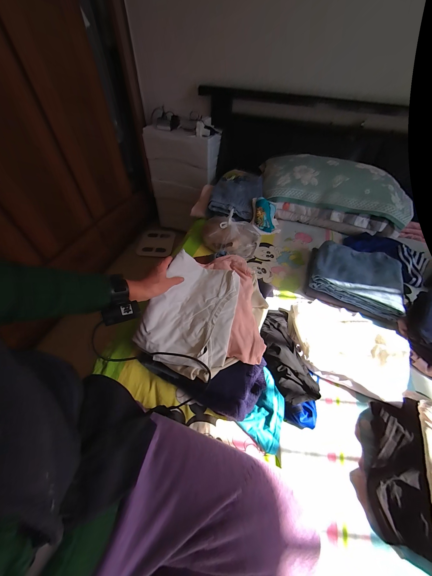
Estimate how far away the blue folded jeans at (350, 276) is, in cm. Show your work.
Endpoints: (308, 268), (403, 291)
True size ≈ 37.9 cm
Size in pixels = √((403 - 308)² + (291 - 268)²) = 98 px
Focal length ≈ 210 px
Distance = focal length × true size / size in pixels = 210 × 37.9 / 98 = 81.2 cm
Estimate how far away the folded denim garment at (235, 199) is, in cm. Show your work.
Endpoints: (214, 185), (261, 196)
True size ≈ 25.1 cm
Size in pixels = √((261 - 214)² + (196 - 185)²) = 48 px
Distance = focal length × true size / size in pixels = 210 × 25.1 / 48 = 109.8 cm
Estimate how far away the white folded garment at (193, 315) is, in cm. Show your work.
Endpoints: (225, 270), (180, 374)
True size ≈ 29.4 cm
Size in pixels = √((225 - 180)² + (374 - 270)²) = 113 px
Distance = focal length × true size / size in pixels = 210 × 29.4 / 113 = 54.6 cm
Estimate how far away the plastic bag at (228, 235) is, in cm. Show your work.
Endpoints: (207, 221), (253, 255)
True size ≈ 24.9 cm
Size in pixels = √((253 - 207)² + (255 - 221)²) = 57 px
Distance = focal length × true size / size in pixels = 210 × 24.9 / 57 = 91.7 cm
